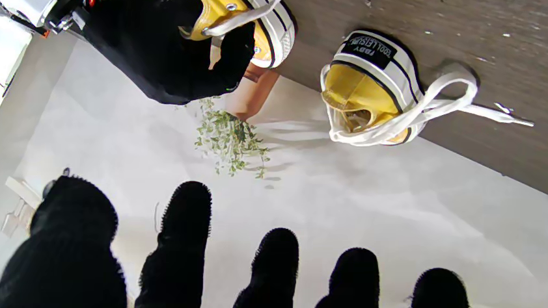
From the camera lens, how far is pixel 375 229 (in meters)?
0.586

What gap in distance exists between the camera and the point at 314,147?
634 millimetres

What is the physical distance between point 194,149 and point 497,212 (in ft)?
1.739

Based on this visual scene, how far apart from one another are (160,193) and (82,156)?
250 millimetres

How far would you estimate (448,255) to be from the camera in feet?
1.814

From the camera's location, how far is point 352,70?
307 mm

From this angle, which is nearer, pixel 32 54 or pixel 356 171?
pixel 356 171

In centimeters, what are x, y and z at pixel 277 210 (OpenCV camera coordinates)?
(0.4, 10.4, 64.7)

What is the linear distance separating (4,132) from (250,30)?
0.919 m

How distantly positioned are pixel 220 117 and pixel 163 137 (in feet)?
0.491

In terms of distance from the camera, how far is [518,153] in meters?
0.421

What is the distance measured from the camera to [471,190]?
55.7cm

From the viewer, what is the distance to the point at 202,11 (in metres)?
0.263

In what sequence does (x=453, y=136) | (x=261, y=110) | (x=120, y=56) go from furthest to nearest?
(x=261, y=110), (x=453, y=136), (x=120, y=56)

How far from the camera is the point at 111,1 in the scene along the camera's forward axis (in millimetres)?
256

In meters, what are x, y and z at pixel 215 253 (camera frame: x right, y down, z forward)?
(-0.117, 0.195, 0.685)

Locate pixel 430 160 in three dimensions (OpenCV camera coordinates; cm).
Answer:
(23.9, 1.1, 57.6)

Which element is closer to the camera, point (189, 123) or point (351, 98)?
point (351, 98)

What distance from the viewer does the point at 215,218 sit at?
69.7cm

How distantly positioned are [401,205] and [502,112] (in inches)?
10.70

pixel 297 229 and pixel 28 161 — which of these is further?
pixel 28 161

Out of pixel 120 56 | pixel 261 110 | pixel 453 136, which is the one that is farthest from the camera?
pixel 261 110

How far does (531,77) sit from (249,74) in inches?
19.22
